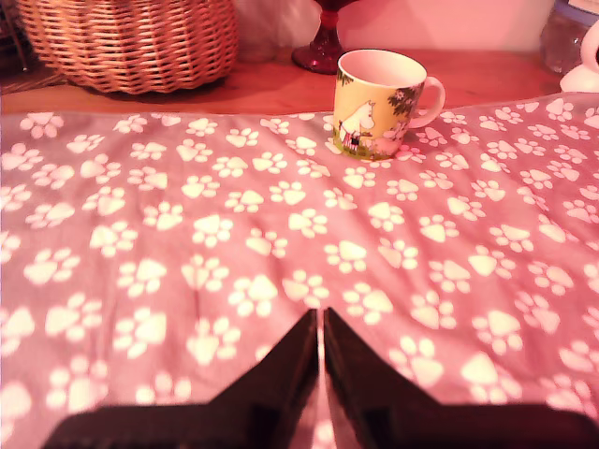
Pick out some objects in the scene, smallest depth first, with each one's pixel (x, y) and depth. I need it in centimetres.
- yellow mug: [377, 92]; 36.5 cm
- wicker basket: [128, 46]; 41.0 cm
- red glass goblet: [321, 56]; 56.7 cm
- glass jar: [565, 28]; 60.7 cm

